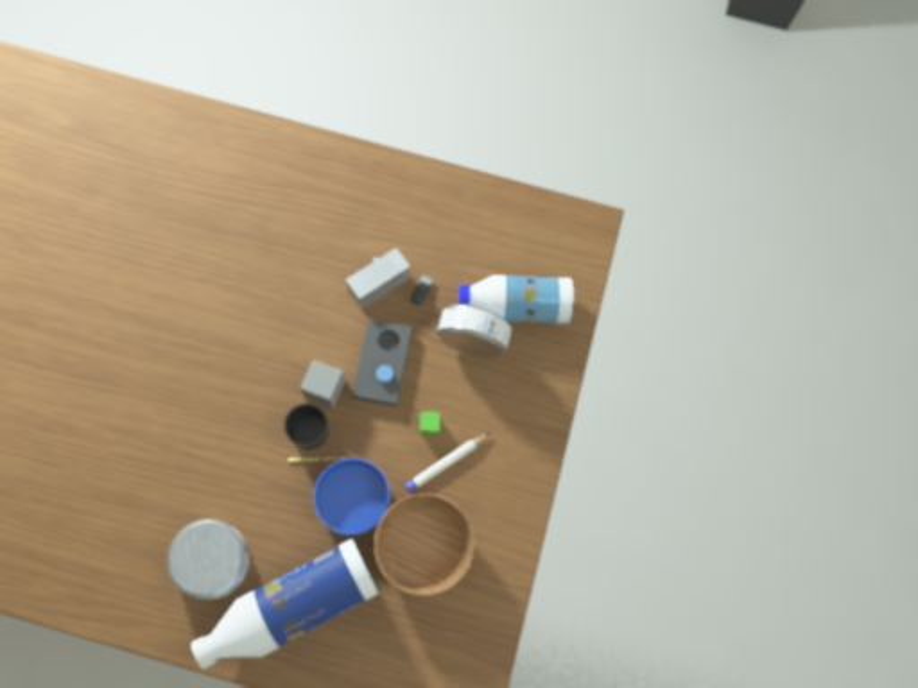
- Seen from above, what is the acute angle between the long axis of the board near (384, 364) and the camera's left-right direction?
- About 80°
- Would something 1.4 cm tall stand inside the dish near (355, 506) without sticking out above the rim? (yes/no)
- Yes
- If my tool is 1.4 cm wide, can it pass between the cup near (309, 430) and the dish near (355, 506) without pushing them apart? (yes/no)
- Yes
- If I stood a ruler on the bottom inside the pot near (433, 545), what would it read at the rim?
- About 4.5 cm
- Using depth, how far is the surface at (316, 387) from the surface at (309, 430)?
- About 5.8 cm
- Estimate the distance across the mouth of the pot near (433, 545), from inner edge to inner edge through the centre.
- About 10.7 cm
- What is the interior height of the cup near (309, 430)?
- About 4.2 cm
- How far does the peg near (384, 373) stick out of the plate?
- About 0.9 cm
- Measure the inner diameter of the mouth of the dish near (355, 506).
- About 8.3 cm
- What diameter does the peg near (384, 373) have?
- About 2.0 cm
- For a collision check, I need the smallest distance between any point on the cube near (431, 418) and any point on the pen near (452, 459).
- About 2.8 cm
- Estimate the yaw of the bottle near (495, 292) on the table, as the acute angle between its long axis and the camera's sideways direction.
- About 1°
